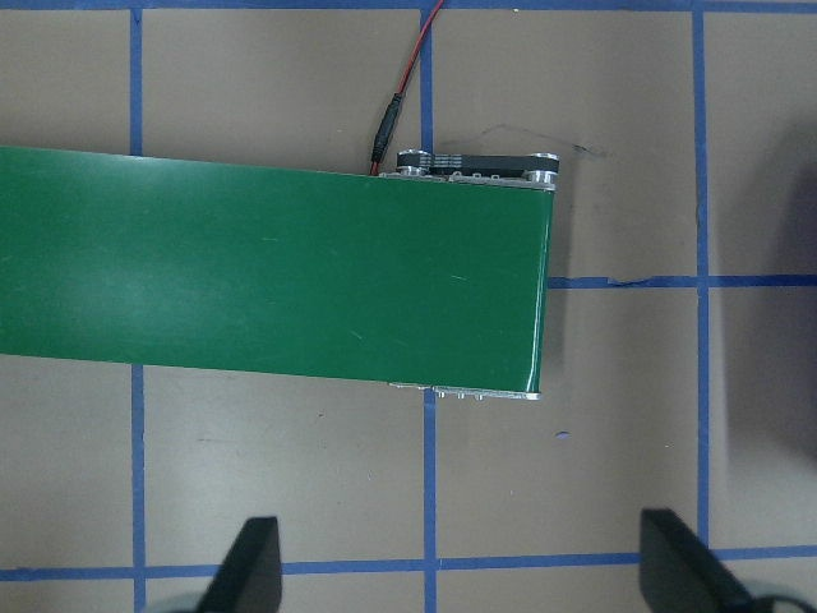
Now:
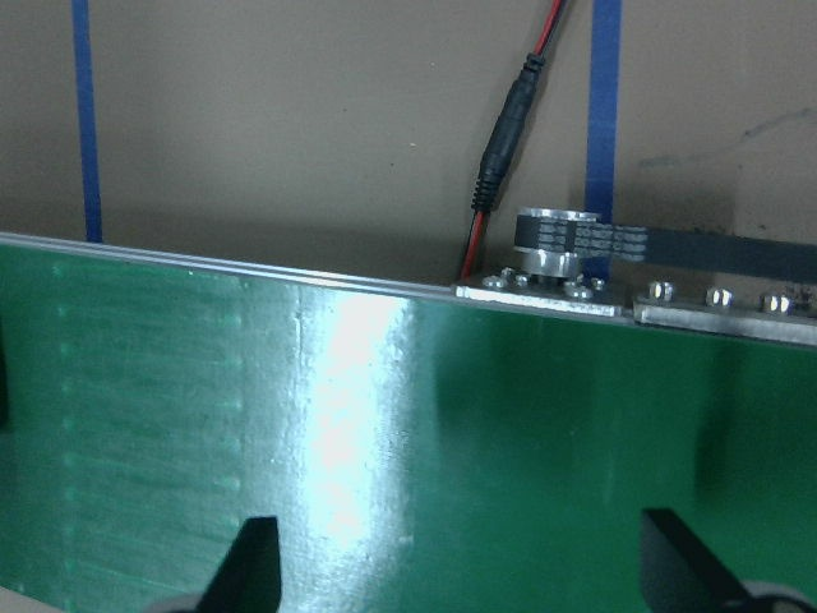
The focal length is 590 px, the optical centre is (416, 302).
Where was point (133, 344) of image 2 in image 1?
[214, 207]
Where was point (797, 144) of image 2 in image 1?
[501, 138]
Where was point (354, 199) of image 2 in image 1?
[308, 156]
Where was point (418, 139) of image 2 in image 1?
[342, 128]
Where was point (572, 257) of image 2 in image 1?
[422, 168]
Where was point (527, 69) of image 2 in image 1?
[395, 99]
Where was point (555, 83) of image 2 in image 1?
[406, 107]
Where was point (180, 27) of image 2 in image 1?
[205, 62]
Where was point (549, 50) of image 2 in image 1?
[404, 93]
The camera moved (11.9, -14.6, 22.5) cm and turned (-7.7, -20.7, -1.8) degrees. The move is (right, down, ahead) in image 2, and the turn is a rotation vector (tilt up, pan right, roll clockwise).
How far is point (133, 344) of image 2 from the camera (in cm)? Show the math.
Match in image 1: (214, 207)
Lens distortion: small
Without the rotation = (214, 207) rotated by (7.7, 20.7, 1.8) degrees = (436, 127)
Disparity in x = 436 - 133 = 303 px
Pixels from centre = 436 - 416 = 20 px
Depth = (focal length · move right - pixels from centre · move ahead) / disparity = (590 · 11.9 - 20 · 22.5) / 303 = (7021 - 450) / 303 = 6571 / 303 = 21.7 cm
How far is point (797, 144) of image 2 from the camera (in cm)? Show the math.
Match in image 1: (501, 138)
Lens distortion: small
Without the rotation = (501, 138) rotated by (7.7, 20.7, 1.8) degrees = (762, 25)
Disparity in y = 25 - 144 = -119 px
Pixels from centre = 25 - 302 = -277 px
Depth = (focal length · move down - pixels from centre · move ahead) / disparity = (590 · (-14.6) - (-277) · 22.5) / (-119) = (-8614 - (-6232.5)) / (-119) = -2381.5 / (-119) = 20.0 cm
